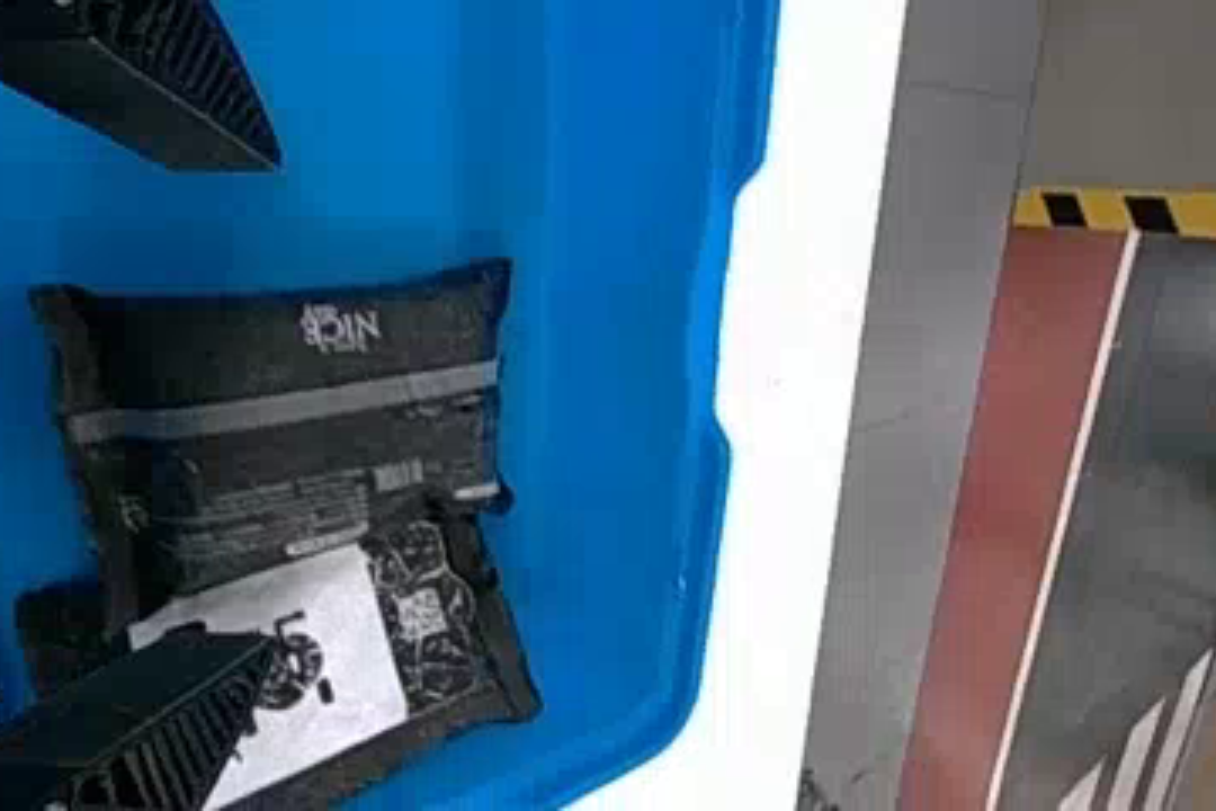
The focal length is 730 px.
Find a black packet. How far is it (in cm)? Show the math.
Location: (275, 413)
Edges: (72, 459), (493, 434)
Apparent span = √((493 − 72)² + (459 − 434)²) = 422 px
Physical span ≈ 12.3 cm
Distance from the camera = focal length × physical span ÷ apparent span = 730 × 12.3 ÷ 422 = 21.3 cm
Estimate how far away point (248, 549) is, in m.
0.210
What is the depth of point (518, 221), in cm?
25.9
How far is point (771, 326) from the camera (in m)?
0.353
